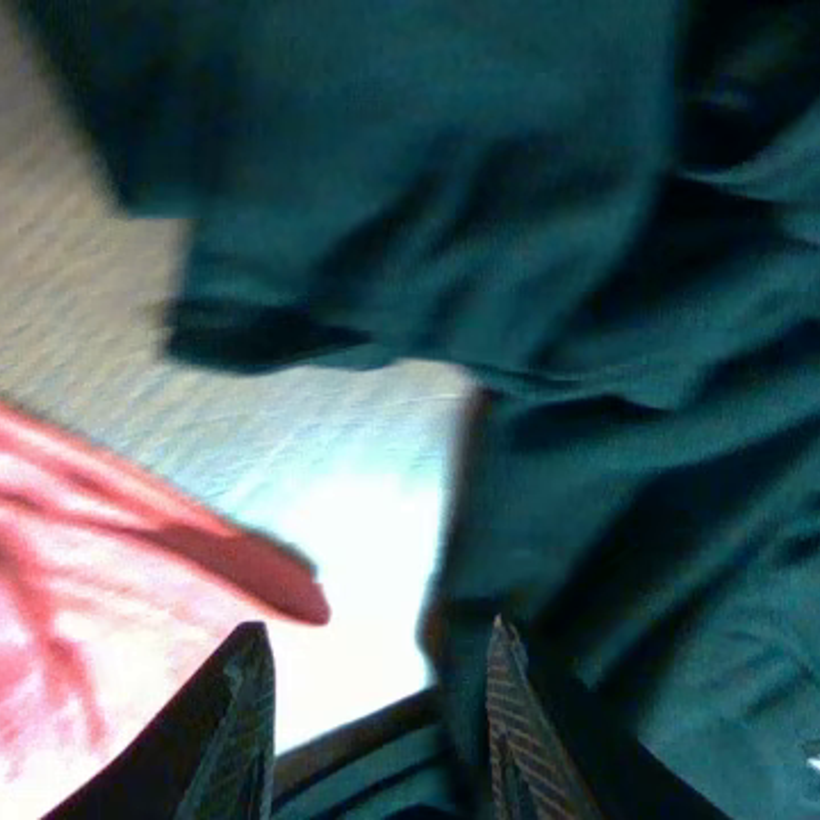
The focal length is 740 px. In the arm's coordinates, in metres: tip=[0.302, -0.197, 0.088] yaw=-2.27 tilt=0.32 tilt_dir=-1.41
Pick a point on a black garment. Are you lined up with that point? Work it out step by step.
Black garment: at (750, 251)
Going straight down, the gripper lands at: (297, 470)
Error right in the image ≈ 0.096 m
Error up in the image ≈ 0.056 m
Image right, in the arm's axes = (cos(yaw), sin(yaw)) = (cos(-2.27), sin(-2.27)) = (-0.644, -0.765)
Image up, in the arm's axes = (-sin(yaw), cos(yaw)) = (0.765, -0.644)
Move = error right × image right + error up × image up = 0.096 × (-0.644, -0.765) + 0.056 × (0.765, -0.644) = (-0.019, -0.110) m
Goal = tip + move = (0.302, -0.197) + (-0.019, -0.110) = (0.283, -0.307) m
Length of the move = √((-0.019)² + (-0.110)²) = 0.112 m
Lined up (within 0.02 m)? 0.112 ≥ 0.02, so no
